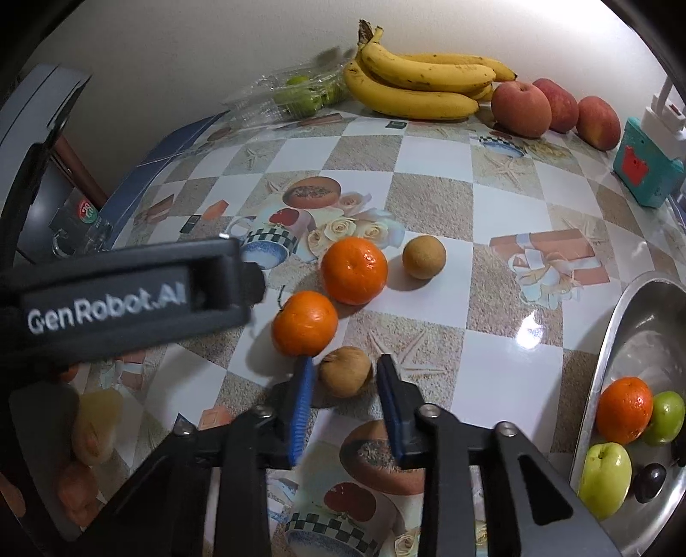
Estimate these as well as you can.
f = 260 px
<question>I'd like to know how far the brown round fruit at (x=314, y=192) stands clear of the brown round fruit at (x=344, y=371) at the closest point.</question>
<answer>123 mm</answer>
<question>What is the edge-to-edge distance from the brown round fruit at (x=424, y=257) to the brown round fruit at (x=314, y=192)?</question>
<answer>83 mm</answer>
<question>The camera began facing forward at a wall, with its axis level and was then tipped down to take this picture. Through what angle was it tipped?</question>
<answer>57 deg</answer>
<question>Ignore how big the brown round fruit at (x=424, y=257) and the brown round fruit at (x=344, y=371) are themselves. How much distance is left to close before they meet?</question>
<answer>52 mm</answer>
